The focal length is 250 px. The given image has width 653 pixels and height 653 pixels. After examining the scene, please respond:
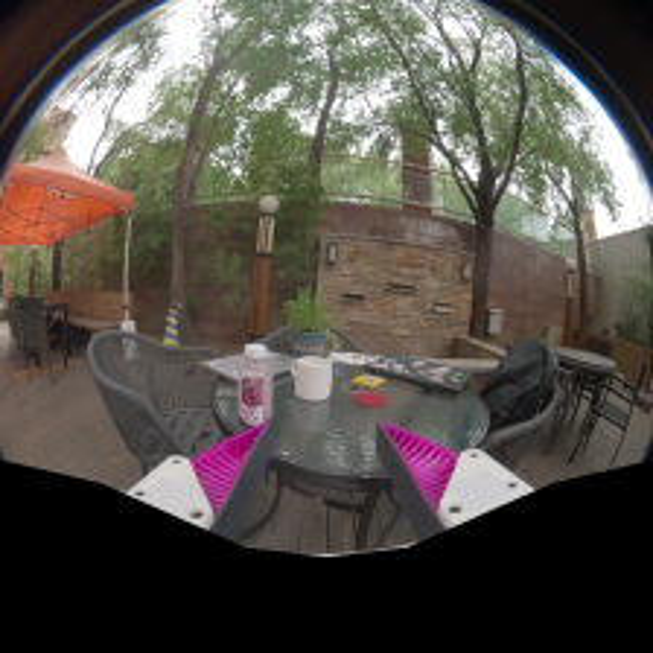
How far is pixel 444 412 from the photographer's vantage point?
56.8 cm

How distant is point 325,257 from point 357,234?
58.6cm

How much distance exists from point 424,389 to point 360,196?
3.42m

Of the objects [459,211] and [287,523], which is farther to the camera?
[459,211]

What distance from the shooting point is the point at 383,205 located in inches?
136.66

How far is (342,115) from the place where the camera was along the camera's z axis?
10.284 ft

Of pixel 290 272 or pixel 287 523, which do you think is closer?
pixel 287 523

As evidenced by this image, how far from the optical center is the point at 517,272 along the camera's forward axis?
11.824ft

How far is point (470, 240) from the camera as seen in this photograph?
3570mm

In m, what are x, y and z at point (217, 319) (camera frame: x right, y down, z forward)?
(-1.602, -0.085, 3.442)

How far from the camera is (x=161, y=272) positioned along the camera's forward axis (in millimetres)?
3165

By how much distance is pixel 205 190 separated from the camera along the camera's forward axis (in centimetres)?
309.9

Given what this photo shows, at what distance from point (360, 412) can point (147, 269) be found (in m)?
3.94

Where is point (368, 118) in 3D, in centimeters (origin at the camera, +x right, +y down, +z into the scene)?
(68.1, -346.9, 314.4)

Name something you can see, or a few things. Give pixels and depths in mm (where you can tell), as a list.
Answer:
- dark bag [520,380]: 660 mm
- orange parasol [53,199]
- stone wall [380,278]: 3627 mm
- plain white cup [313,377]: 639 mm
- round dark glass-topped counter [345,438]
- pink-and-white patterned tumbler [255,383]: 472 mm

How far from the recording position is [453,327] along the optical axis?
3757mm

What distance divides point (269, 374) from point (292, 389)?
22.8 cm
